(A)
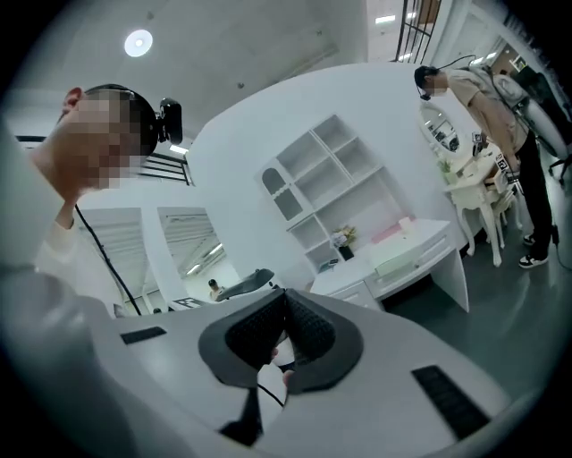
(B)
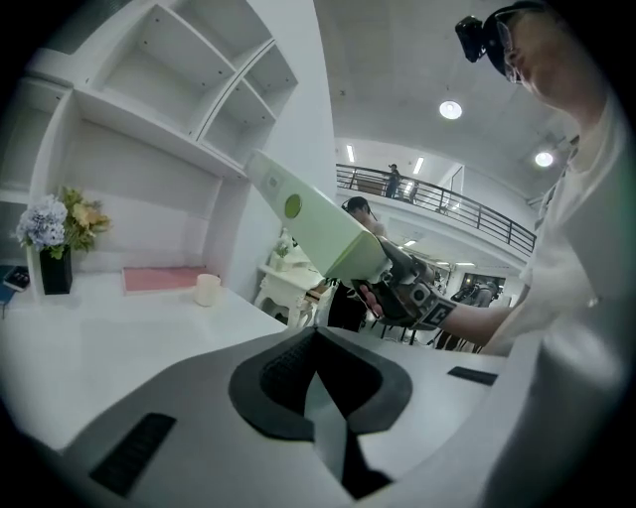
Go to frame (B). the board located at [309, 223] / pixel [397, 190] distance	4.67 m.
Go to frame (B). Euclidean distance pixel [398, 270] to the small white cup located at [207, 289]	0.56 m.
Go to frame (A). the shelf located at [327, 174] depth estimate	1.24 m.
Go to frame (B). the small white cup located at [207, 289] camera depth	0.44 m.
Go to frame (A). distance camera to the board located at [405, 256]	0.50 m.
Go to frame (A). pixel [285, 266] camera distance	1.48 m.
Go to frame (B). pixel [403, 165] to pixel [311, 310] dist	5.04 m.
